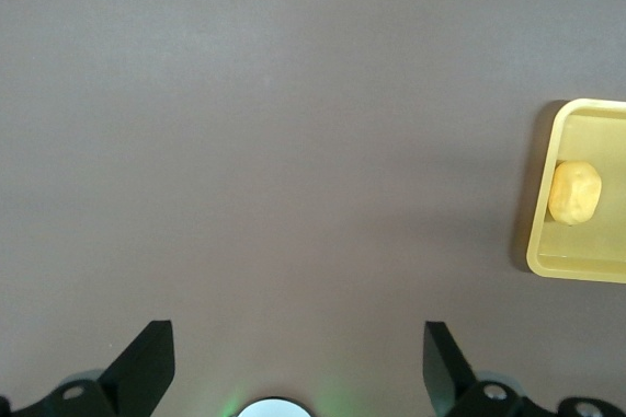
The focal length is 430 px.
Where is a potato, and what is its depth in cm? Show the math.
Location: (577, 185)
Opposite edges: (568, 223), (582, 161)
Apparent size = sqrt((582 - 568)^2 + (223 - 161)^2) = 64 px
True size: about 8.7 cm
Depth = focal length * true size / apparent size = 430 * 8.7 / 64 = 58.5 cm
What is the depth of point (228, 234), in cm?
64.4
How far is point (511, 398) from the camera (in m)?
0.102
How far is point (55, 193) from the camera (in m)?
0.639
